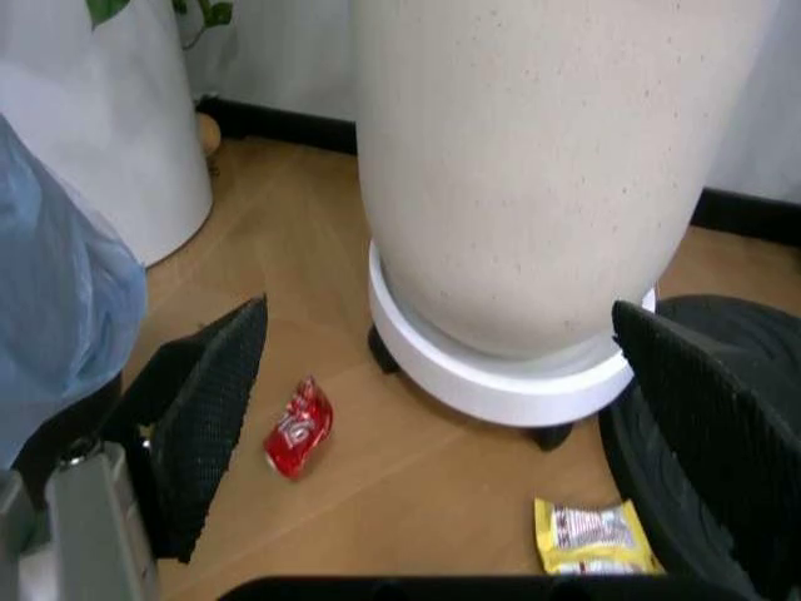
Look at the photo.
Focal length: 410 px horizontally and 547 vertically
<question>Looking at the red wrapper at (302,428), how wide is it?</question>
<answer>2.2 in</answer>
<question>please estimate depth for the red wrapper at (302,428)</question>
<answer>19.2 in</answer>
